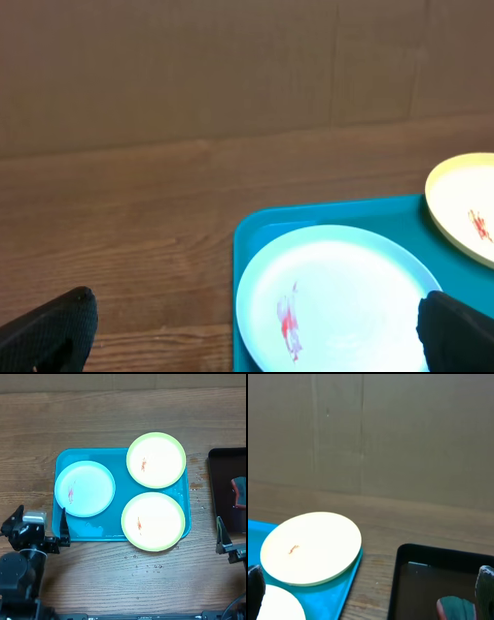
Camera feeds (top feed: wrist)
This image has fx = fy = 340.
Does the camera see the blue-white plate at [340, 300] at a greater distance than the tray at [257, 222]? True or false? false
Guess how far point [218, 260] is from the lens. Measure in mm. 380 mm
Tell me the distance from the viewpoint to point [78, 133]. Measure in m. 0.619 m
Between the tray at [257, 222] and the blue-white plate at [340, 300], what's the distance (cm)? 13.6 cm
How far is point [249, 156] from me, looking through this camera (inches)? 21.7 in
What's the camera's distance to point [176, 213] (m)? 0.453 m
